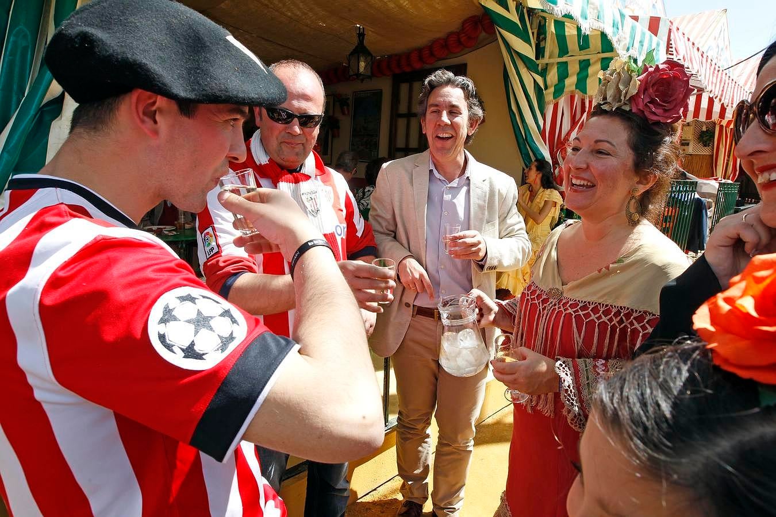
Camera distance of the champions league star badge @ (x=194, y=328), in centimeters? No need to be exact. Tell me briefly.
The camera is separated from the champions league star badge @ (x=194, y=328) by 42 cm.
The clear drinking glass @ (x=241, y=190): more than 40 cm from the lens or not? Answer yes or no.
yes
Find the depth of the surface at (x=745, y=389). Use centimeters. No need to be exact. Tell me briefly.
Measured from the camera, the surface at (x=745, y=389) is 36 cm away.
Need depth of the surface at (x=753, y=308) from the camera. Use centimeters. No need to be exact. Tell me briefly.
Relative to the camera, the surface at (x=753, y=308) sits at a depth of 34 cm.
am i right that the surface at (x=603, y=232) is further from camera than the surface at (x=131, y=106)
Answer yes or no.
yes
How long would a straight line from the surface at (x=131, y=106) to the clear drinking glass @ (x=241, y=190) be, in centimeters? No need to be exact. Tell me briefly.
The surface at (x=131, y=106) and the clear drinking glass @ (x=241, y=190) are 18 cm apart.
